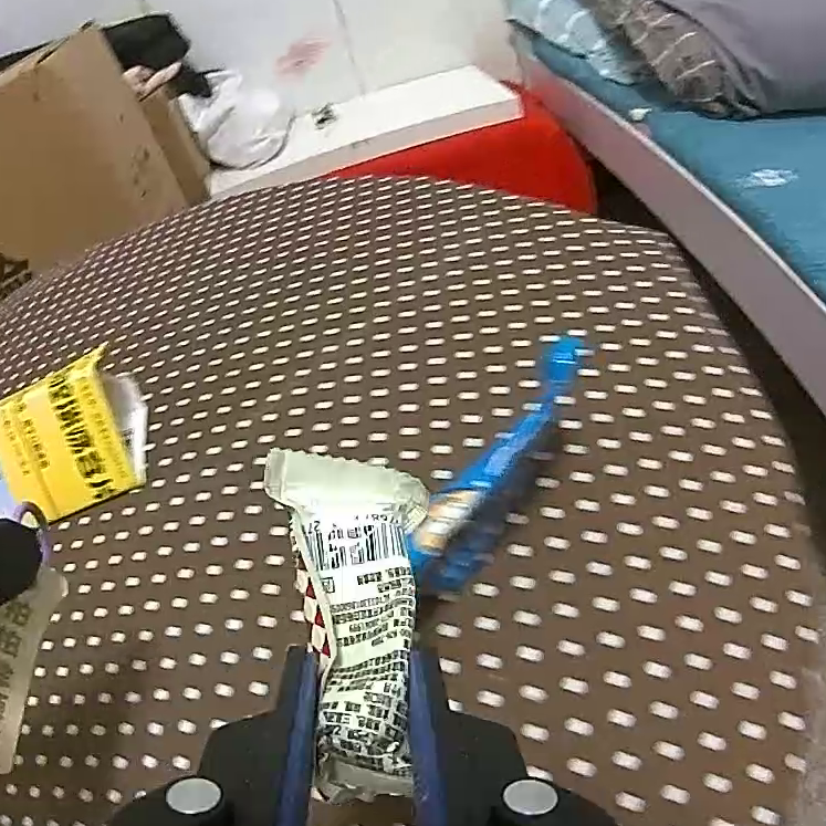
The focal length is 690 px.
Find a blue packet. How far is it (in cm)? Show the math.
Position in the image: (453, 541)
Edges: (422, 591), (577, 337)
Apparent size = √((577 - 422)² + (591 - 337)²) = 298 px
Real size ≈ 9.2 cm
Depth = focal length × real size / apparent size = 690 × 9.2 / 298 = 21.3 cm
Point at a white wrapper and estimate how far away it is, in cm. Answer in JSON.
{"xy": [355, 511], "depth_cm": 13.9}
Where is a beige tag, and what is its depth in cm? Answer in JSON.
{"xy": [4, 641], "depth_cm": 15.9}
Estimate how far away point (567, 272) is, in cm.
28.9
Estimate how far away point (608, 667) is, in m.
0.179
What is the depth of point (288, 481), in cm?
14.2
